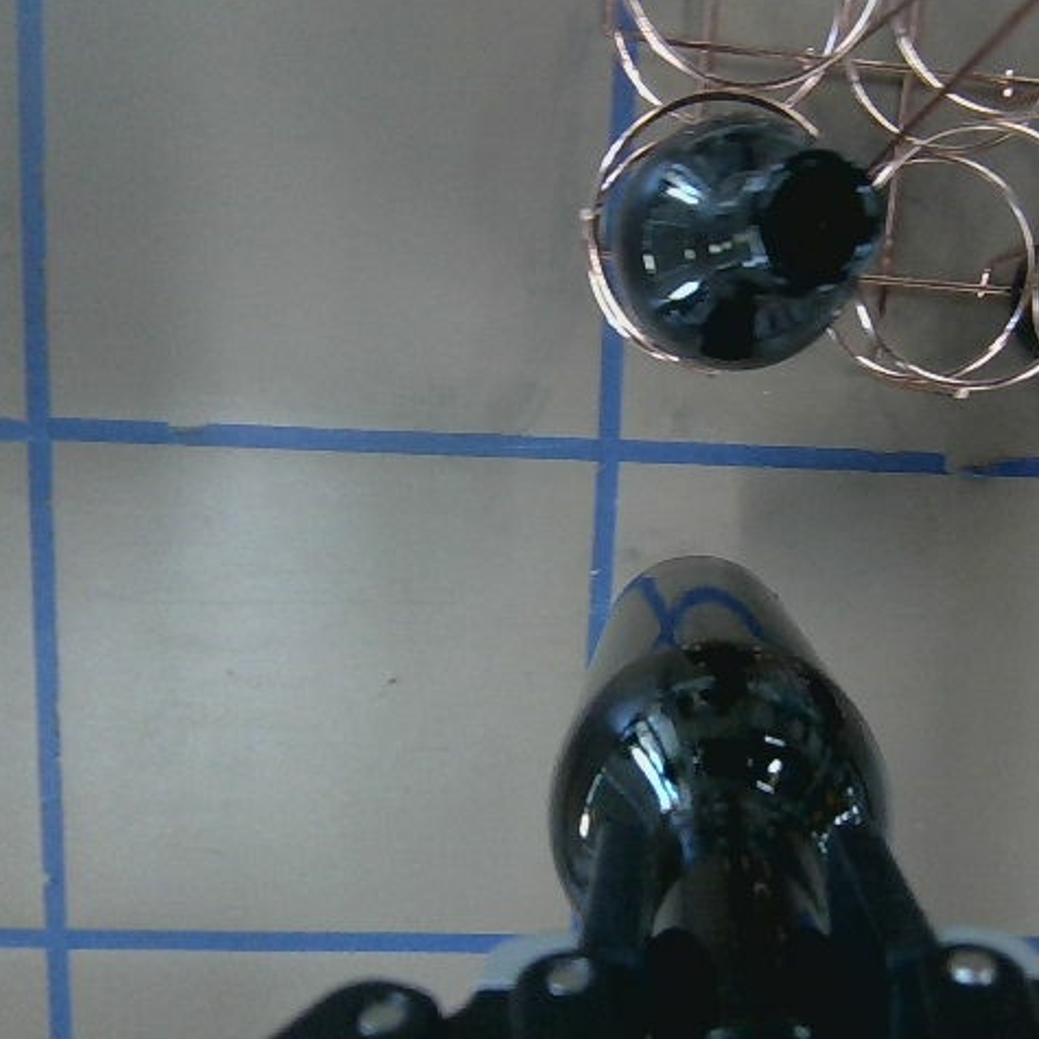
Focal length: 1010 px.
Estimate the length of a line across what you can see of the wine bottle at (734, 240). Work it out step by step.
Real size: about 7.0 cm
Edges: (662, 349), (805, 135)
Size in pixels = sqrt((805 - 662)^2 + (349 - 135)^2) = 257 px
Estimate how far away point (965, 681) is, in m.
0.479
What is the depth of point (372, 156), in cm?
42.5
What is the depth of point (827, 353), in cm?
45.0
